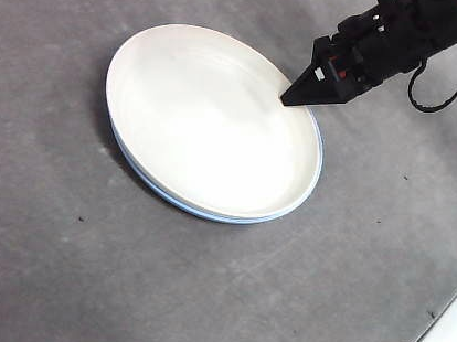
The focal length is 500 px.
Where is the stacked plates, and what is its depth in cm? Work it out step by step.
Pixel: (211, 121)
Edge pixels: (126, 41), (295, 209)
Size in pixels = √((295 − 126)² + (209 − 41)²) = 238 px
Real size ≈ 21.5 cm
Depth = focal length × real size / size in pixels = 500 × 21.5 / 238 = 45.2 cm
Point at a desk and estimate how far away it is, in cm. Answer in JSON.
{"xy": [199, 309], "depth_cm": 39.6}
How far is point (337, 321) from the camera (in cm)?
44.5
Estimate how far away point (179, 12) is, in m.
0.54
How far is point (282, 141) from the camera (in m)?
0.51
